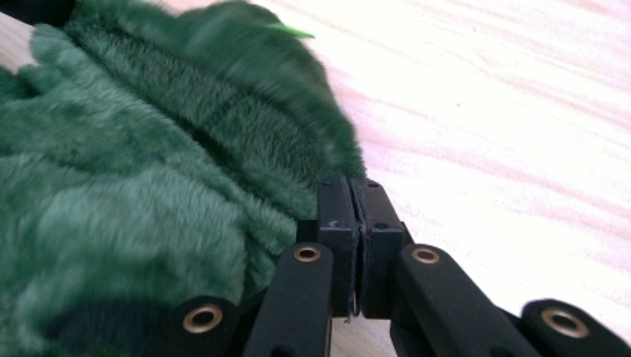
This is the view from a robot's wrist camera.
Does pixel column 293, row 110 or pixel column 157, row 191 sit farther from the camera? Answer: pixel column 293, row 110
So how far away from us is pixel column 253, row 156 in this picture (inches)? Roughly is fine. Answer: 5
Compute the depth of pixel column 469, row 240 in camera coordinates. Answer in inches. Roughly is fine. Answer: 5
